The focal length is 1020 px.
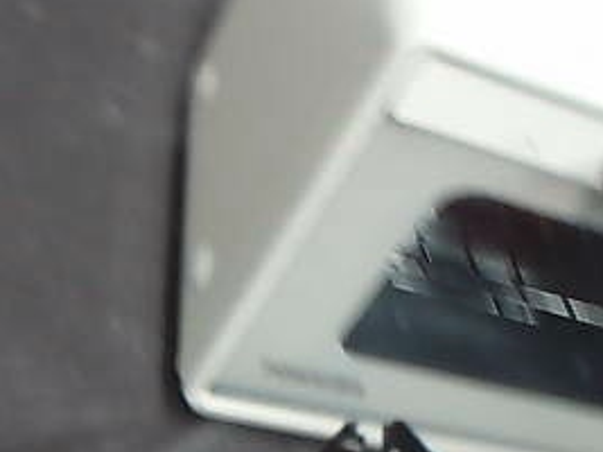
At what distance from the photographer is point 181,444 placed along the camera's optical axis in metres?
0.395

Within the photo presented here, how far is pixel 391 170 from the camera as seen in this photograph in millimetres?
305

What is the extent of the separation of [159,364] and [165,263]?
5.9 centimetres

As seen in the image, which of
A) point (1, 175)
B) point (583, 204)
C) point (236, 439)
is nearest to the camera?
point (583, 204)

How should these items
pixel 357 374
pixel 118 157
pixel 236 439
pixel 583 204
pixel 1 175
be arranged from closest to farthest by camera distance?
pixel 583 204
pixel 357 374
pixel 236 439
pixel 1 175
pixel 118 157

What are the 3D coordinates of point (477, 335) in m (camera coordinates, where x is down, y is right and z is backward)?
(0.052, 0.083, -0.479)

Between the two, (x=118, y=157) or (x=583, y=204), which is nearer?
(x=583, y=204)

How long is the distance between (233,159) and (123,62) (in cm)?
18.3

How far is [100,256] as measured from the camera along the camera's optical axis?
1.467 ft

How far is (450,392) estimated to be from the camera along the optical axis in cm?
38.5

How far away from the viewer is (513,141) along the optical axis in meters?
0.297

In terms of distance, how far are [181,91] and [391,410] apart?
0.242m

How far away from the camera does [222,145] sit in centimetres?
41.7

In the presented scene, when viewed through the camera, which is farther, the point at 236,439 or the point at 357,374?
the point at 236,439

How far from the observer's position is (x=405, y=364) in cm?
37.5

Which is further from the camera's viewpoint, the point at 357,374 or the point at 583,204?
the point at 357,374

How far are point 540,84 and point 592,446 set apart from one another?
201mm

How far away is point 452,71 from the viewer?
0.918 feet

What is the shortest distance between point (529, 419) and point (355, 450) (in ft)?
1.025

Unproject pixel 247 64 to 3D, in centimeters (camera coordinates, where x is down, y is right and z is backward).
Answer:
(-6.6, -2.2, -41.7)

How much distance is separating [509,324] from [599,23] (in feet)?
0.677

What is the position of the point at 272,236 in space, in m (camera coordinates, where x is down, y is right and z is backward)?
(0.003, -0.009, -0.326)

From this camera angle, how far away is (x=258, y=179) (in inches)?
13.98
